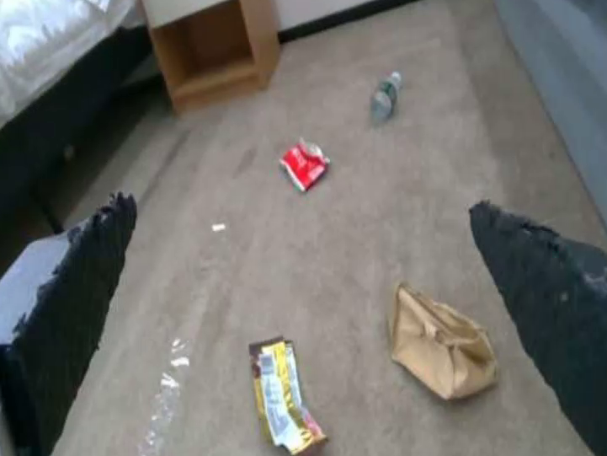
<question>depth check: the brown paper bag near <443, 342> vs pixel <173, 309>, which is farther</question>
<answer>Pixel <173, 309>.</answer>
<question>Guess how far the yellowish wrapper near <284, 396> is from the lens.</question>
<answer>Around 65.4 centimetres.</answer>
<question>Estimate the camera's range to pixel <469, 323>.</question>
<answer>Around 59.8 centimetres.</answer>
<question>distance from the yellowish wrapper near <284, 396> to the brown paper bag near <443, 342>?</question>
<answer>Around 24.6 centimetres.</answer>
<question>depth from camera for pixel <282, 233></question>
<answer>Around 94.6 centimetres.</answer>
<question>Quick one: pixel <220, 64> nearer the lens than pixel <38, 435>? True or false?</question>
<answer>False.</answer>
